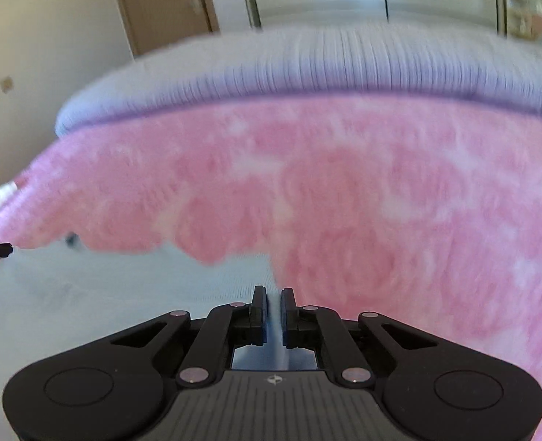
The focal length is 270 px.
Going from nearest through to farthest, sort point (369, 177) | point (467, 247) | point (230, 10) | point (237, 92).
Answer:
1. point (467, 247)
2. point (369, 177)
3. point (237, 92)
4. point (230, 10)

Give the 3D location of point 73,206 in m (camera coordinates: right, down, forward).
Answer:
(-0.365, -0.031, 0.405)

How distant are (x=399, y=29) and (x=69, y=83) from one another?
2.181m

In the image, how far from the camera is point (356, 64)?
488 mm

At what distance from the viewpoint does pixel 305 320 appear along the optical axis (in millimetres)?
95

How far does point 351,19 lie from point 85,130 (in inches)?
67.96

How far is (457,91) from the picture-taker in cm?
44.4

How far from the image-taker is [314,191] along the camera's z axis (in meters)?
0.291

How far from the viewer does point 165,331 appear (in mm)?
75

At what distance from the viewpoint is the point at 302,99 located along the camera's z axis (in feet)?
1.744

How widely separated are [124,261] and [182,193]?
0.456 ft

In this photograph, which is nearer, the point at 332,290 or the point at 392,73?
the point at 332,290

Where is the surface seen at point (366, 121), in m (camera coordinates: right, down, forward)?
(0.155, -0.164, 0.404)

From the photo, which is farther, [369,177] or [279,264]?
[369,177]

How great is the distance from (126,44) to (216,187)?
2.551 m

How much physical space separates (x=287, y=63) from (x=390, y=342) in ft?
1.998

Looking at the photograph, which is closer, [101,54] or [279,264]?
[279,264]

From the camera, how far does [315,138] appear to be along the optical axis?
383mm

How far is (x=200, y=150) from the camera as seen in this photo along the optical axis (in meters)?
0.432

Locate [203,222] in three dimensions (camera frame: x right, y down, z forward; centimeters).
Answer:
(-7.3, 0.2, 28.8)

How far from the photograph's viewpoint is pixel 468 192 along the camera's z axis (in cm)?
24.1

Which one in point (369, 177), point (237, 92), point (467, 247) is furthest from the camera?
point (237, 92)

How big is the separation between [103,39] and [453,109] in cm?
255.2
